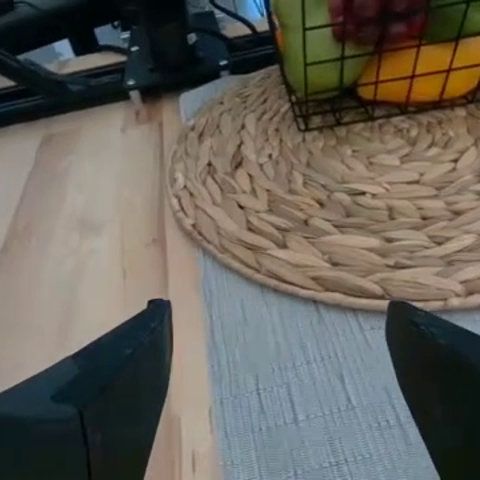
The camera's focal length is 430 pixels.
1. Please say distance from gripper finger tip until the green pear located at (471, 26). Measure in cm.
31.1 centimeters
2. How far away is the grey cloth located at (311, 415) from the hand's fingertips? Measure in cm.
13.1 centimeters
